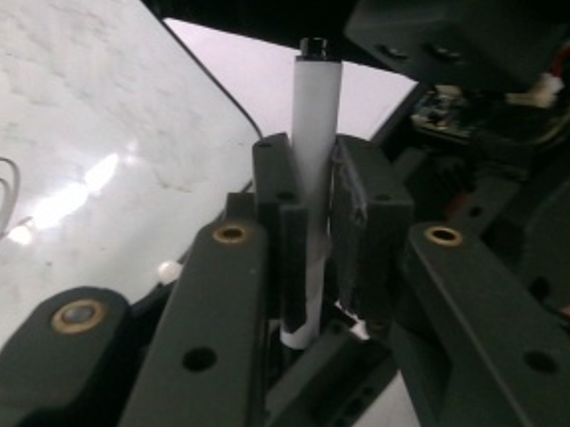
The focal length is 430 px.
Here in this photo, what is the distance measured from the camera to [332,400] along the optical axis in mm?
107

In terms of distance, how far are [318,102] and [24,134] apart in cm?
15.8

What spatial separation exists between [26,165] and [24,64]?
53mm

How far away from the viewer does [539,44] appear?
8.7 cm

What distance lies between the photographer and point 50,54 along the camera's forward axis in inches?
8.40

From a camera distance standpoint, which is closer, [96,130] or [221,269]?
[221,269]

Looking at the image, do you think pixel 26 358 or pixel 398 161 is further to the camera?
pixel 398 161

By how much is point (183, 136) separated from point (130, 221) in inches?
2.41

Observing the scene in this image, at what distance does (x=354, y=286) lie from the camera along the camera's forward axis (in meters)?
0.083

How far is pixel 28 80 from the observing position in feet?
0.666

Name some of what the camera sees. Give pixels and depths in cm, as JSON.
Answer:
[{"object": "board", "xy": [12, 94], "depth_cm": 19.7}, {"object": "white marker", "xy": [314, 114], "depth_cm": 10.1}]

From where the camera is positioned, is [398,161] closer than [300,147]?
No

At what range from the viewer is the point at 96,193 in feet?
0.671

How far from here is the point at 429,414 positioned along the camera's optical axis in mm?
67

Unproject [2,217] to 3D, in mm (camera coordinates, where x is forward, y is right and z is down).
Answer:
(179, -118, 2)

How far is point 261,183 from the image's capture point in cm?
8.8

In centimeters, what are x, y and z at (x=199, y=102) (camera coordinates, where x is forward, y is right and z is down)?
(25.8, -5.1, -6.7)

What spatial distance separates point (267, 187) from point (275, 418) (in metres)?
0.056
